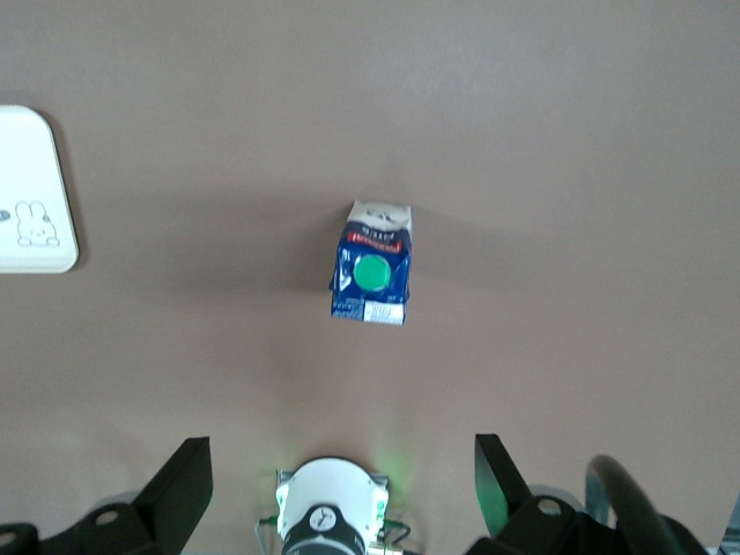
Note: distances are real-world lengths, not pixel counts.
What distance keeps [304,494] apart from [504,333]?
0.394m

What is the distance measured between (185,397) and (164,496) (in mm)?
650

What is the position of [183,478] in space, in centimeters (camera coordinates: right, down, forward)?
(-5.4, 5.6, 12.6)

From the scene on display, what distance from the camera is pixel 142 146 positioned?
579 mm

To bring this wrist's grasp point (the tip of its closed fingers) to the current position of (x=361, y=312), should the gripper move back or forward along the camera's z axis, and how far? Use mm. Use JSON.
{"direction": "forward", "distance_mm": 266}

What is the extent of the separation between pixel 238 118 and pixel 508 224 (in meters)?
0.376

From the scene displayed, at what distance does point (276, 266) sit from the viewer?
0.628 meters

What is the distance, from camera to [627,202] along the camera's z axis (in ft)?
1.914

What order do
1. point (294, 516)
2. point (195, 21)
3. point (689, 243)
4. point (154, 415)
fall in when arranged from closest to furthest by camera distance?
point (195, 21), point (689, 243), point (294, 516), point (154, 415)

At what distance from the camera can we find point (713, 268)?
0.609m

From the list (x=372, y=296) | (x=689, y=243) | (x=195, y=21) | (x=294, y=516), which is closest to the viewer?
(x=372, y=296)

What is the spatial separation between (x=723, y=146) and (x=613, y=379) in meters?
0.347

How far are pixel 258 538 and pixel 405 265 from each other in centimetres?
64.4

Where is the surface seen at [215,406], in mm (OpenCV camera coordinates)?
(-249, 202, 708)

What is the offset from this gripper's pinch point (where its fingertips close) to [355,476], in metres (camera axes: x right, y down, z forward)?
(-0.017, 0.259, 0.555)

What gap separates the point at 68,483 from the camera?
770 mm

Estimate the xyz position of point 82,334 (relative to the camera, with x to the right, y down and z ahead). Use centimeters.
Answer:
(-44.0, 8.4, 67.3)

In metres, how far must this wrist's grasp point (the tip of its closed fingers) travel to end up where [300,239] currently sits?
0.473

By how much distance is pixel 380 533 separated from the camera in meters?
0.762

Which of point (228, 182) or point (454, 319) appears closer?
point (228, 182)

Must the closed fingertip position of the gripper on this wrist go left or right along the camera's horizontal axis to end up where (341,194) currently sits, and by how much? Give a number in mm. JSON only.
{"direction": "left", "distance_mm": 30}

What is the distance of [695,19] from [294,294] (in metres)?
0.595

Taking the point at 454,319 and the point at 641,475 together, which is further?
the point at 641,475

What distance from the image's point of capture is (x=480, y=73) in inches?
21.19

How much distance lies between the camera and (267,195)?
0.596m

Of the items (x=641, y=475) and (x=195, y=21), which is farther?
(x=641, y=475)

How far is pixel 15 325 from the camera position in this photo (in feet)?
2.201
